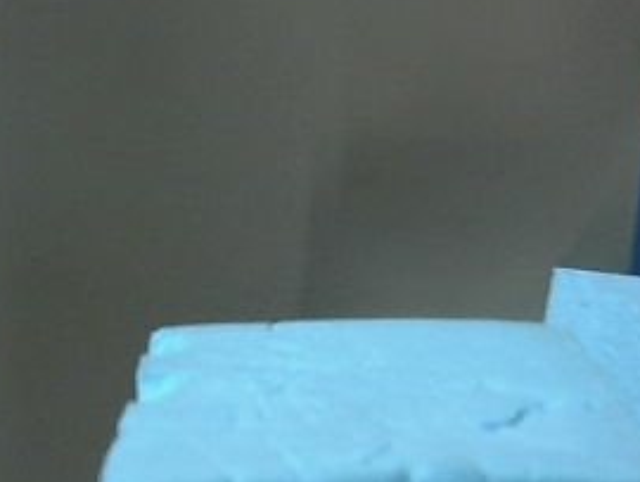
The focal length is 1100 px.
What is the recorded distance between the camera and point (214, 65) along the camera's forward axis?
269mm

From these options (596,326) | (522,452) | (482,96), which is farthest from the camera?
(482,96)

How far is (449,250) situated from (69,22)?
4.33 inches

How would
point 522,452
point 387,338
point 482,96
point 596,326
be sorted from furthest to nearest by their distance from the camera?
point 482,96
point 596,326
point 387,338
point 522,452

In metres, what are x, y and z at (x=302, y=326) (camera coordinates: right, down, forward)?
(-0.003, 0.012, 0.159)

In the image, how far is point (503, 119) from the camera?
0.913 feet

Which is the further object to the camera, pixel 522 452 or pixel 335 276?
pixel 335 276

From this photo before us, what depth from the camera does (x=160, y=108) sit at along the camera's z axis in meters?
0.269

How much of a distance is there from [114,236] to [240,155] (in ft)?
0.122

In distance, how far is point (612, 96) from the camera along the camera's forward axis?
0.919 ft

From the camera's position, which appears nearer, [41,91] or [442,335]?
[442,335]

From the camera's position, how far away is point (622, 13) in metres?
0.277

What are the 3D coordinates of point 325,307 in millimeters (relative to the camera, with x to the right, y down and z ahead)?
(1, 17, 281)

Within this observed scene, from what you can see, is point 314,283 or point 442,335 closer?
point 442,335

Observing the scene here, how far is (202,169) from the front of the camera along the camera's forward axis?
27.2 cm

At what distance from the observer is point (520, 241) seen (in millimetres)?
284

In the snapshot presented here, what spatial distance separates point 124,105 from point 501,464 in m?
0.172

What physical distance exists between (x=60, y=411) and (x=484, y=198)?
121 millimetres

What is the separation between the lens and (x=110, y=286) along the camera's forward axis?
274 millimetres

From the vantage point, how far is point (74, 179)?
0.269m

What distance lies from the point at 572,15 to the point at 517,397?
0.162 metres

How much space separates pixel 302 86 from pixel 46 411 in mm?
104

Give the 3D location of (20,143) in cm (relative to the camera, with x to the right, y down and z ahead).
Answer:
(-7.3, -2.4, 26.7)
